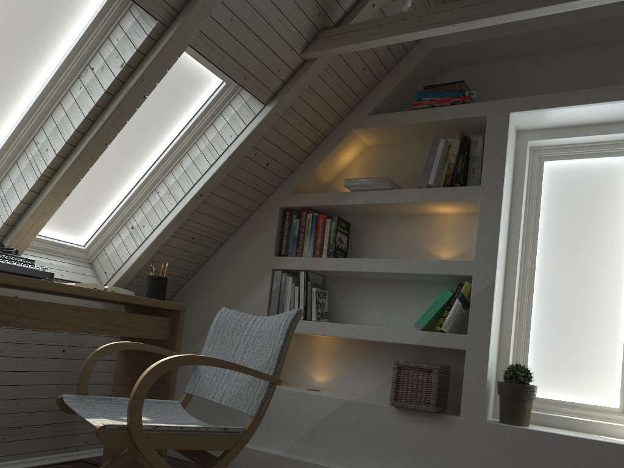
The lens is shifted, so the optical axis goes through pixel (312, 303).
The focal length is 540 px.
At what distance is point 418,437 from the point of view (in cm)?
234

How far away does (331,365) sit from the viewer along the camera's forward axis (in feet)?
9.20

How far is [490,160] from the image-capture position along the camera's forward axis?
2.33 metres

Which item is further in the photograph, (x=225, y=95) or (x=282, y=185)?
(x=282, y=185)

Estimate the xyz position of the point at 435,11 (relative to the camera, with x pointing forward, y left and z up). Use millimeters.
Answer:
(1952, -450, 1063)

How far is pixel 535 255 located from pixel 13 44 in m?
2.26

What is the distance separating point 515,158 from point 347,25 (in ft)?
3.19

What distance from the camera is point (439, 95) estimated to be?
2.46 meters

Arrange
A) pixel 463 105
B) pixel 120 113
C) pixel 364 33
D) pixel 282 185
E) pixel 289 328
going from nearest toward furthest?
pixel 289 328, pixel 120 113, pixel 364 33, pixel 463 105, pixel 282 185

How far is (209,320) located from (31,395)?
0.95 m

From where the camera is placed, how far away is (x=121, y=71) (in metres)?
1.86

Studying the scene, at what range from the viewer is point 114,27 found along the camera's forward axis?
6.22ft

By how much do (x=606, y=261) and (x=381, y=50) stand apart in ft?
4.57

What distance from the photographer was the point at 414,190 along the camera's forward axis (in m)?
2.48

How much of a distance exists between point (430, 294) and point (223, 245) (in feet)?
3.85

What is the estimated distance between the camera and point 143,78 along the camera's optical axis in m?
1.88

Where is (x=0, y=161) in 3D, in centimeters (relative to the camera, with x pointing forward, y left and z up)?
(209, 121, 55)

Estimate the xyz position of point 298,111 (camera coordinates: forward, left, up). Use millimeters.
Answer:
(2483, 64, 892)

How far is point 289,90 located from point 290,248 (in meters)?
0.80

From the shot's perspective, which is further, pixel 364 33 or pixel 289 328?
pixel 364 33

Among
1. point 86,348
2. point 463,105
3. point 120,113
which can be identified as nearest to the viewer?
point 120,113

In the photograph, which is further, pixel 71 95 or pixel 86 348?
pixel 86 348

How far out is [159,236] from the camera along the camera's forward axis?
2579mm
